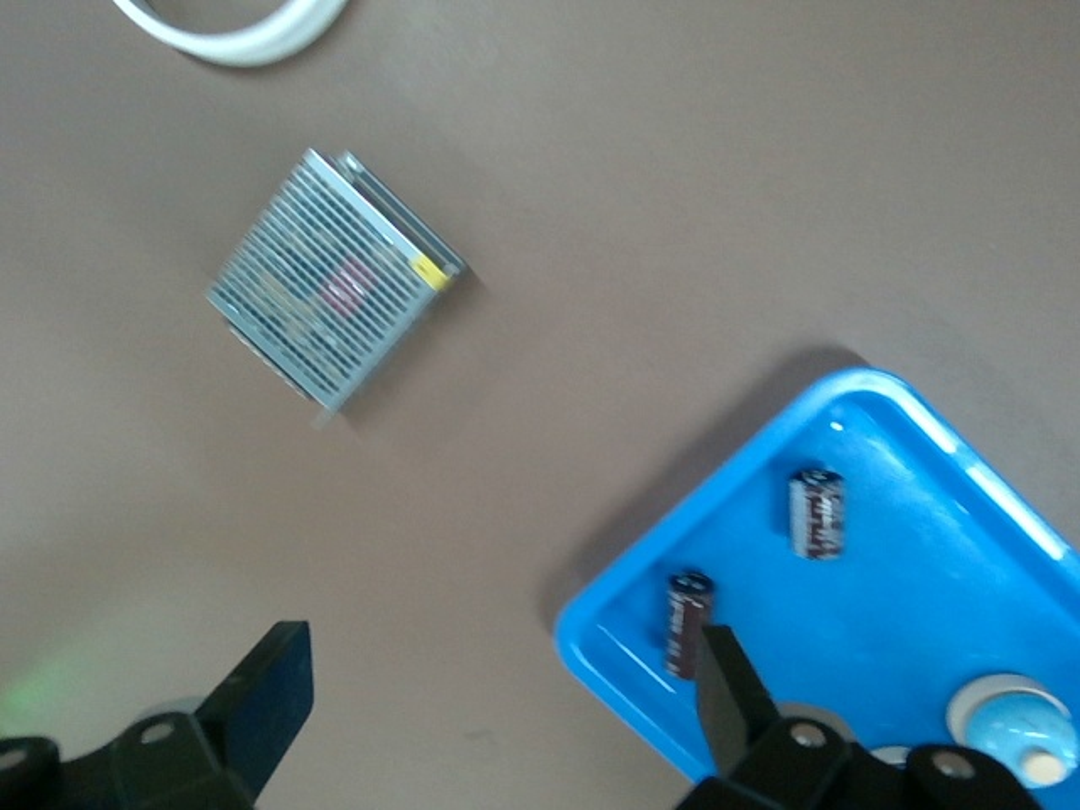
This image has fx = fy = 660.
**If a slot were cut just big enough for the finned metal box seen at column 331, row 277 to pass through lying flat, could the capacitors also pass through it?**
yes

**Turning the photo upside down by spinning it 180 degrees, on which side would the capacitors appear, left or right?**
left

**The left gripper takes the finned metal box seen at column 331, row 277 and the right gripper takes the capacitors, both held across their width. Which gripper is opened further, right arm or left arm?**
left arm

